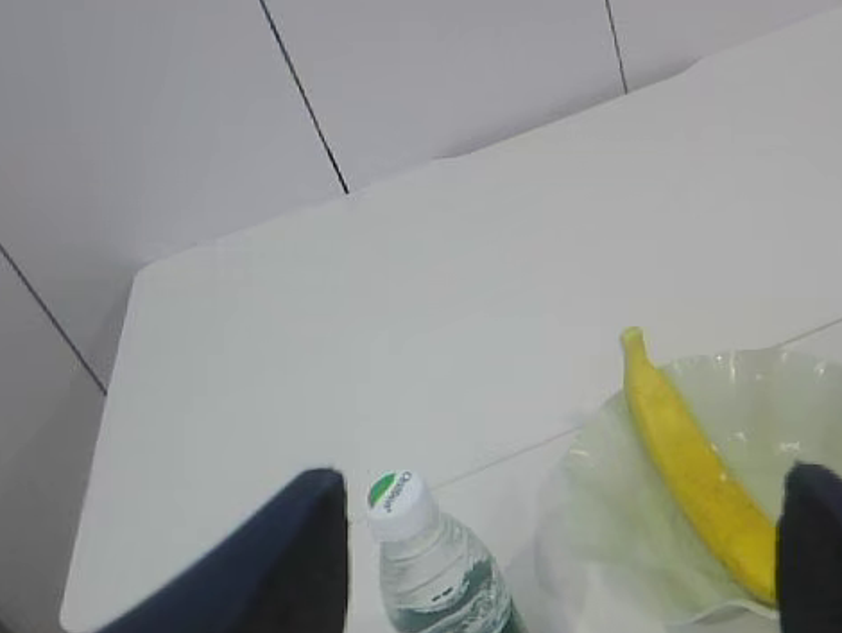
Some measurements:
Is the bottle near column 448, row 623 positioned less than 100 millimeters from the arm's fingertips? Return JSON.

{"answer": false}

